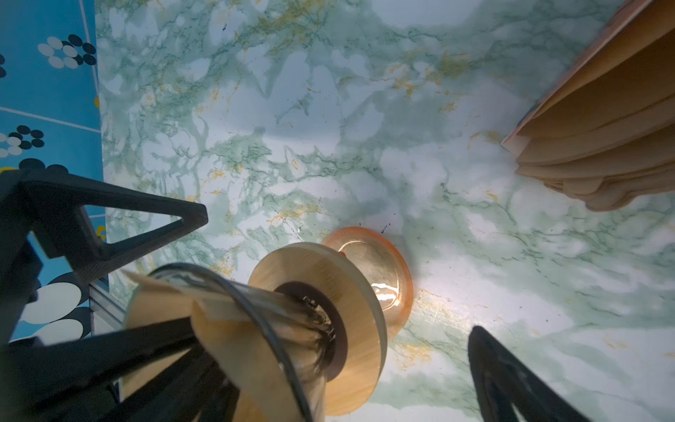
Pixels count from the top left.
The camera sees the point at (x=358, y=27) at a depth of 210 mm.
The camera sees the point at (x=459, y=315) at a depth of 202 mm.
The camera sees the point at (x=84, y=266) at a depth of 146 mm.
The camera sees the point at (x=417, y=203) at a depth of 206 mm.
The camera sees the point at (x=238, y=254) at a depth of 310 mm.
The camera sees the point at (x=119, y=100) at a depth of 388 mm.
